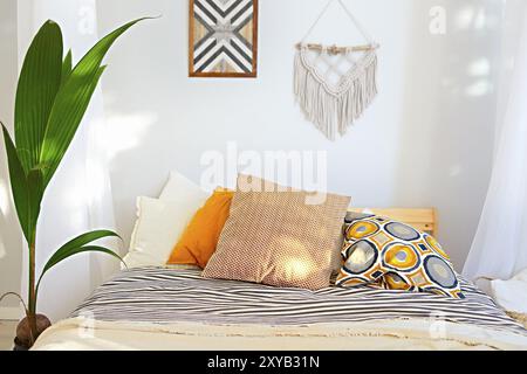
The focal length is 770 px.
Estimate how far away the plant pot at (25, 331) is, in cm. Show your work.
Edge pixels: (45, 315), (13, 350)
Actual size ≈ 16.0 cm
Apparent size = √((45 - 13)² + (350 - 315)²) = 47 px
Distance = focal length × actual size / apparent size = 770 × 16.0 / 47 = 262.1 cm
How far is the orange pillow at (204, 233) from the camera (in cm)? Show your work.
Edge pixels: (228, 189), (183, 265)
Actual size ≈ 37.6 cm
Apparent size = √((228 - 183)² + (265 - 189)²) = 88 px
Distance = focal length × actual size / apparent size = 770 × 37.6 / 88 = 329.0 cm
